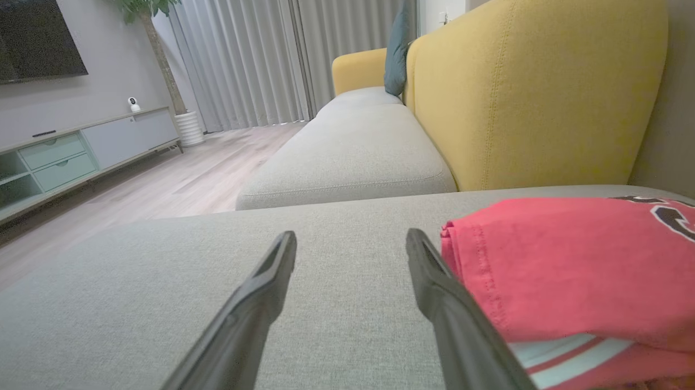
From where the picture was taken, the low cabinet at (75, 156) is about 194 cm away.
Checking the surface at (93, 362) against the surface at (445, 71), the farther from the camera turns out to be the surface at (445, 71).
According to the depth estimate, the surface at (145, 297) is 30 cm from the camera.
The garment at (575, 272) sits 15 cm from the camera.
